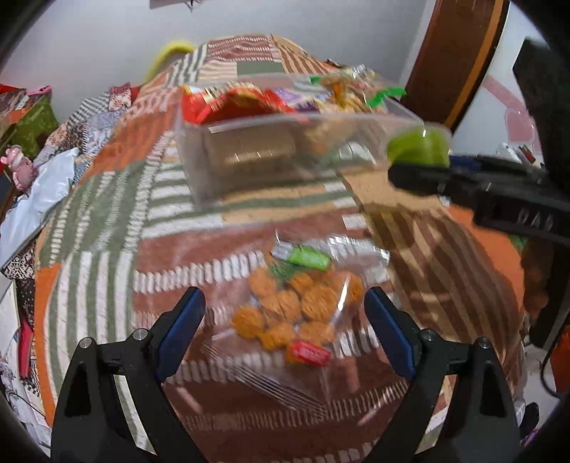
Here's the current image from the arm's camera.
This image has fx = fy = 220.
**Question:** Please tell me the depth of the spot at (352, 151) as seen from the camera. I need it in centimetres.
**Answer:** 21 cm

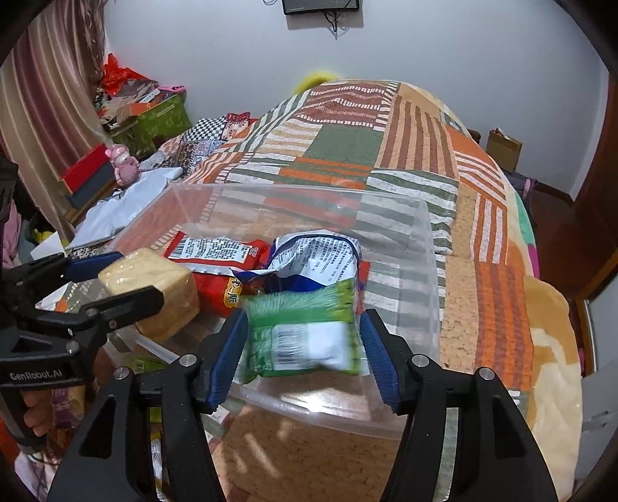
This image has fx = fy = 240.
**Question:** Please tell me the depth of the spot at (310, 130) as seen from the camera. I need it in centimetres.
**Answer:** 38 cm

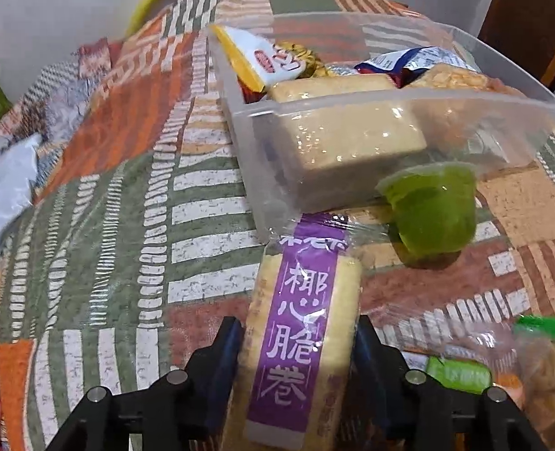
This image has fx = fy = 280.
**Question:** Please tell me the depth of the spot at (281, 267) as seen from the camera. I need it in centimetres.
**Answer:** 11 cm

